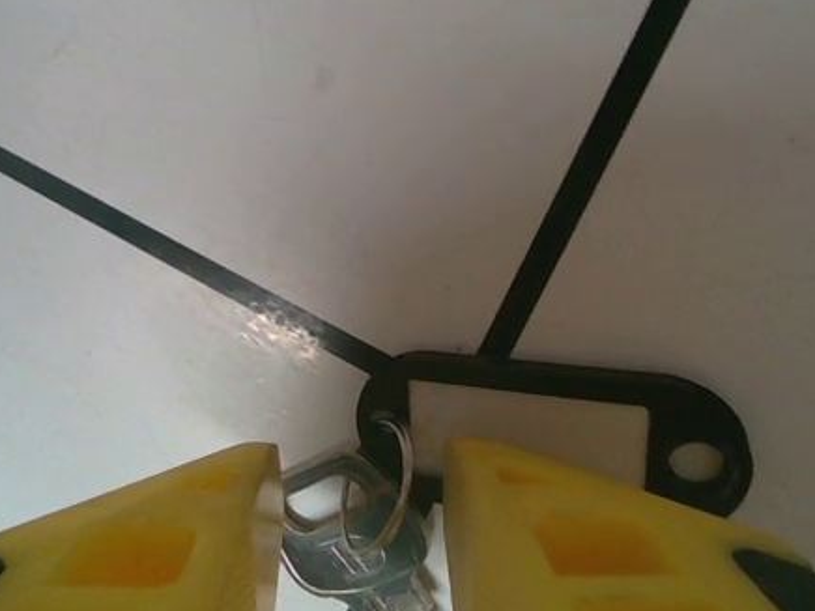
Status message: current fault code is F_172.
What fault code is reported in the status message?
The reported fault code is F_172.
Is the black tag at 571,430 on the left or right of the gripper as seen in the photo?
right
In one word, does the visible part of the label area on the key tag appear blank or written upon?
Blank
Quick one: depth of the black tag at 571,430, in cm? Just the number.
9.4
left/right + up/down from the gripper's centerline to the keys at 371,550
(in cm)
right by 0.2, down by 1.9
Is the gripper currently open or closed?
The gripper is open.
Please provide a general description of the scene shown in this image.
A black key tag with a metal ring and silver-coloured keys lies on a pale, glossy surface marked with dark lines. Two yellow gripper fingers extend into view from the bottom of the image. A bright reflection is visible on the surface to the left of the tag.
